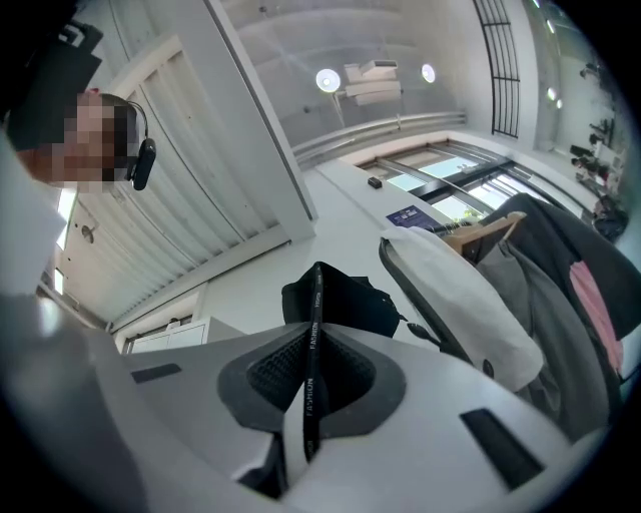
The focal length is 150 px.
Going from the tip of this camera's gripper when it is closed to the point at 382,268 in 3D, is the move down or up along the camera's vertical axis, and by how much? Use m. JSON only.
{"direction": "down", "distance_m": 0.046}

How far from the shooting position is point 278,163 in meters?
0.939

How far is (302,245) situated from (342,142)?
282.2 cm

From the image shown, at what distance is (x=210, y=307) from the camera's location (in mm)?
1215

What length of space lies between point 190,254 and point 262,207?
3.461ft

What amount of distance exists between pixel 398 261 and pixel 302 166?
3.292 meters

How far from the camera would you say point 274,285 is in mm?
1134

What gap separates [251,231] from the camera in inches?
59.25

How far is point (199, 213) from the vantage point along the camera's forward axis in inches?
47.66

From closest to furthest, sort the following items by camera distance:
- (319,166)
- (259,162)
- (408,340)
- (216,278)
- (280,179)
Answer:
(408,340)
(259,162)
(280,179)
(216,278)
(319,166)

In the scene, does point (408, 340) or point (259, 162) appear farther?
point (259, 162)

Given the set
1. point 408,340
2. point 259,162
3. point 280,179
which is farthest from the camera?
point 280,179

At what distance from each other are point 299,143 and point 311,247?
311.4 cm

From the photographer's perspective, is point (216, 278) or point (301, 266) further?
point (216, 278)

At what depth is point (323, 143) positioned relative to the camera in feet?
9.308

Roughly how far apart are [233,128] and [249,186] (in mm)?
537

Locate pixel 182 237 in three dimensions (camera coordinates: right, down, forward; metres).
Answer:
(-1.450, -0.157, 1.298)

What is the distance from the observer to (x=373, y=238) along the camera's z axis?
1.118 metres

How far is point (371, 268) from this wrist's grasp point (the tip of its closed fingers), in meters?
0.922

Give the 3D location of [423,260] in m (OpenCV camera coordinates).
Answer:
(0.229, 0.016, 0.293)

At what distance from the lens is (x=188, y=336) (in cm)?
46.8

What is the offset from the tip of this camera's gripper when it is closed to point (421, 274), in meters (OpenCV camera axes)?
(0.219, -0.009, 0.170)

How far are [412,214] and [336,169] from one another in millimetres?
1799

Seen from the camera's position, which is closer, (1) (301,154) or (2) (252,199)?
(2) (252,199)

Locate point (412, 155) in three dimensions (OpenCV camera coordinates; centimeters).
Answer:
(235.5, -243.3, 306.4)

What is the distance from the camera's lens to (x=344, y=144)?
2.877 meters

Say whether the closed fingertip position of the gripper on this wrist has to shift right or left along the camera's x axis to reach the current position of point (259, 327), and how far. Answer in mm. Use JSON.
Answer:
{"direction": "left", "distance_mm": 386}
